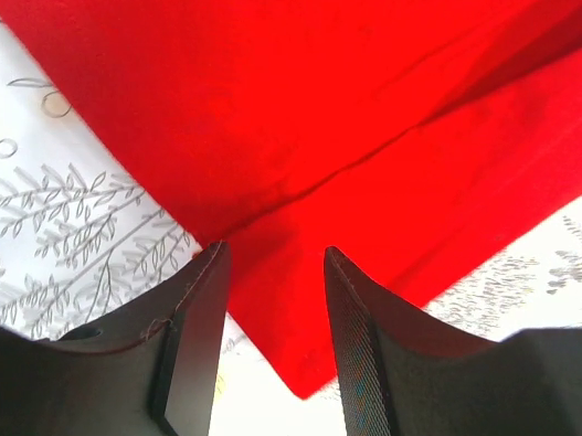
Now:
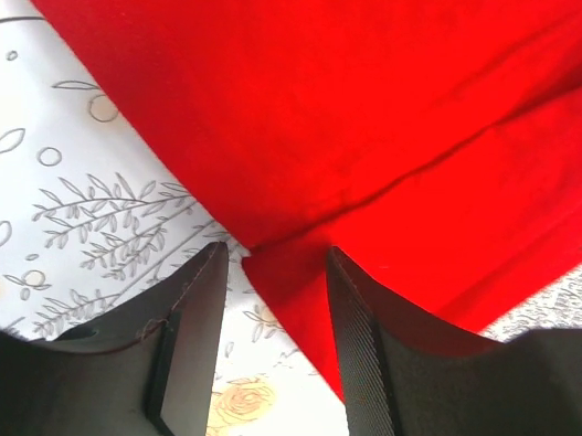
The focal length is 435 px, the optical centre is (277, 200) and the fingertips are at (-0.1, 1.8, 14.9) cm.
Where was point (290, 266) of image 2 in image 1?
[234, 253]
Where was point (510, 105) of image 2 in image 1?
[428, 109]
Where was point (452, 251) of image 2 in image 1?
[382, 240]
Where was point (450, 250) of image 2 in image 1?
[380, 239]
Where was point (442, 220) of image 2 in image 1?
[372, 211]
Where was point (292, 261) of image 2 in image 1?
[238, 250]
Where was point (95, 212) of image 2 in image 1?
[48, 201]
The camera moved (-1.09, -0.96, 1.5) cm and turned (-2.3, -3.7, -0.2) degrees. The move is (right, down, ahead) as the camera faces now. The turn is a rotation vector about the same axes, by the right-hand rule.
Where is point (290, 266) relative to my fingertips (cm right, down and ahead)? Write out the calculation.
In image 1: (234, 253)
Lens distortion: small
Without the rotation = (234, 253) rotated by (2.3, 3.7, 0.2) degrees = (262, 235)
Disparity in y = 235 - 266 = -31 px
Pixels from centre = 235 - 200 = 35 px
Depth = (focal length * move down - pixels from centre * move ahead) / disparity = (435 * (-0.96) - 35 * 1.5) / (-31) = (-417.6 - 52.5) / (-31) = -470.1 / (-31) = 15.2 cm
Right of the camera = (x - centre x) * depth / focal length = (290 - 277) * 15.2 / 435 = 0.5 cm
Down from the camera = (y - centre y) * depth / focal length = (266 - 200) * 15.2 / 435 = 2.3 cm
From the fingertips = (right, down, depth) - fingertips = (0.5, 2.3, 15.2) - (-0.1, 1.8, 14.9) = (0.6, 0.5, 0.3) cm
Between the fingers? yes
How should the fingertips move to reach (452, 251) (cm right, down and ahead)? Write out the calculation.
In image 1: (382, 240)
Lens distortion: small
Without the rotation = (382, 240) rotated by (2.3, 3.7, 0.2) degrees = (412, 223)
Disparity in x = 412 - 452 = -40 px
Pixels from centre = 412 - 277 = 135 px
Depth = (focal length * move right - pixels from centre * move ahead) / disparity = (435 * (-1.09) - 135 * 1.5) / (-40) = (-474.15 - 202.5) / (-40) = -676.65 / (-40) = 16.9 cm
Right of the camera = (x - centre x) * depth / focal length = (452 - 277) * 16.9 / 435 = 6.8 cm
Down from the camera = (y - centre y) * depth / focal length = (251 - 200) * 16.9 / 435 = 2.0 cm
From the fingertips = (right, down, depth) - fingertips = (6.8, 2.0, 16.9) - (-0.1, 1.8, 14.9) = (6.9, 0.2, 2.0) cm
Between the fingers? no
